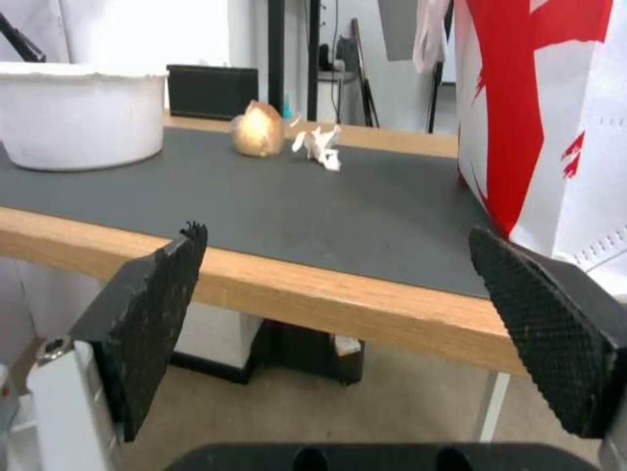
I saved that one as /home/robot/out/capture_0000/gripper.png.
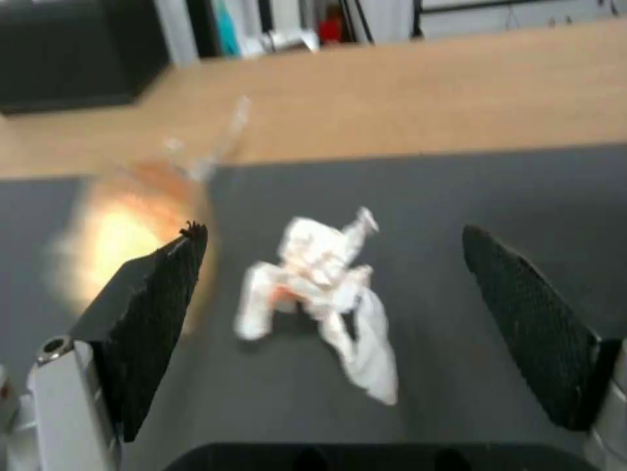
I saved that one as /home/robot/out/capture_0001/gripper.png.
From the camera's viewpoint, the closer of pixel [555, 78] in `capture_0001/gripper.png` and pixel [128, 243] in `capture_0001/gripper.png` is pixel [128, 243] in `capture_0001/gripper.png`.
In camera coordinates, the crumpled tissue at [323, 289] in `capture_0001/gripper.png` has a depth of 6.4 inches.
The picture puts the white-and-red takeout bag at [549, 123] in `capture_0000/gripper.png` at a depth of 8.9 inches.
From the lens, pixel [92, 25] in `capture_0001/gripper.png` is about 14.3 inches away.
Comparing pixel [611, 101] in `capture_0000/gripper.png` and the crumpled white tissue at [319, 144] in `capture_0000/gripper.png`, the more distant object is the crumpled white tissue at [319, 144] in `capture_0000/gripper.png`.
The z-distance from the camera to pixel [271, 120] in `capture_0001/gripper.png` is 13.4 inches.
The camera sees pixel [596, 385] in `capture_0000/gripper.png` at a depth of 2.8 inches.
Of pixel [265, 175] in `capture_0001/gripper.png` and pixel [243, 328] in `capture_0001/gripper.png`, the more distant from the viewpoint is pixel [265, 175] in `capture_0001/gripper.png`.
